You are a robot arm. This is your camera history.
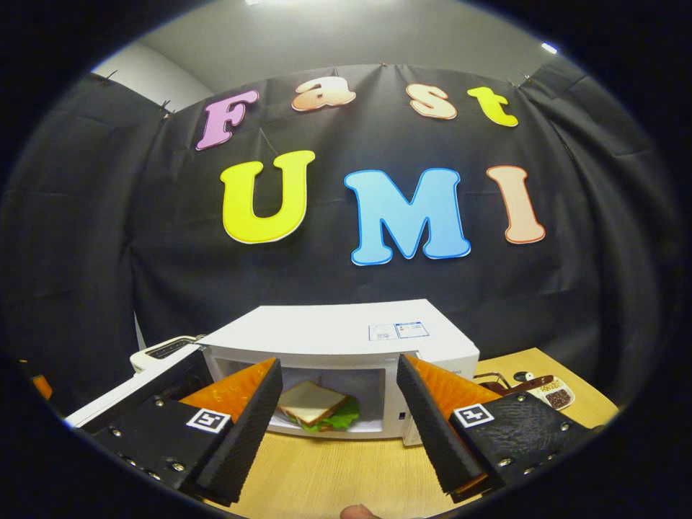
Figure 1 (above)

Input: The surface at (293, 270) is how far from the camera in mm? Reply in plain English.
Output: Around 655 mm.
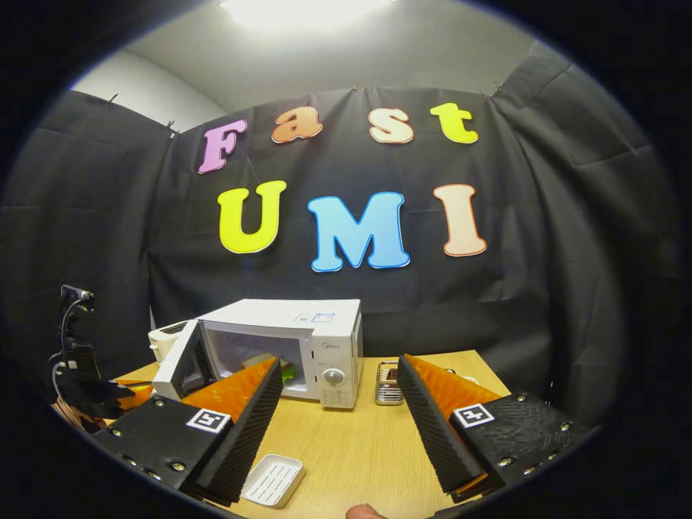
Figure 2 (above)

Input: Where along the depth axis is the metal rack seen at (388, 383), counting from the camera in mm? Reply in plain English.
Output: Roughly 472 mm.
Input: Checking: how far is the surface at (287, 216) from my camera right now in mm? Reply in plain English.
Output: The camera is 856 mm from the surface at (287, 216).
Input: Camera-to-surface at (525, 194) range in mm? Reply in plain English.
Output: It's about 679 mm away.
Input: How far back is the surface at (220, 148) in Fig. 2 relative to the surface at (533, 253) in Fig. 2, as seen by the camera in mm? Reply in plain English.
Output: by 225 mm
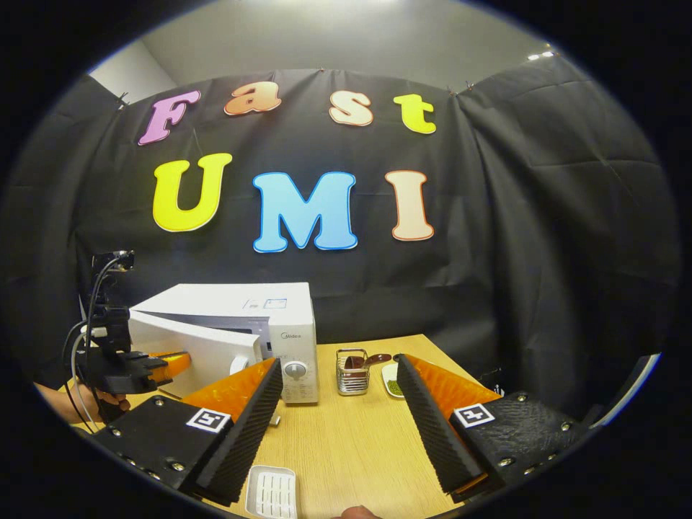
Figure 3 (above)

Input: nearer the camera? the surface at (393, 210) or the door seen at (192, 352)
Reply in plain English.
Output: The door seen at (192, 352) is closest.
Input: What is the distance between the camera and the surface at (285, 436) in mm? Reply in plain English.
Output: Approximately 297 mm.
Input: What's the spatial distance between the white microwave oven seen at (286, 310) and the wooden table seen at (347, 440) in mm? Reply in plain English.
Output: Best guess: 320 mm.
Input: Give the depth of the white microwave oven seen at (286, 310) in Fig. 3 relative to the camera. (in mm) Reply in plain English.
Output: 440 mm, roughly.
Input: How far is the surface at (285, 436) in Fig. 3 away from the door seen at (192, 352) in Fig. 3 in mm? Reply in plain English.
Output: Roughly 246 mm in a straight line.
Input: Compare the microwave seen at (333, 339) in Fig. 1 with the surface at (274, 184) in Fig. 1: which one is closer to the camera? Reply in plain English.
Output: Looks like the microwave seen at (333, 339) in Fig. 1.
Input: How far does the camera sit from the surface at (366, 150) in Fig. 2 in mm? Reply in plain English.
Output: 825 mm.
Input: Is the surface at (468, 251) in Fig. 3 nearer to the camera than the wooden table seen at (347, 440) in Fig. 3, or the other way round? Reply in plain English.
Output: It's the wooden table seen at (347, 440) in Fig. 3.
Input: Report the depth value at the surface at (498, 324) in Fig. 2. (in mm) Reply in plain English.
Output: Maybe 702 mm.
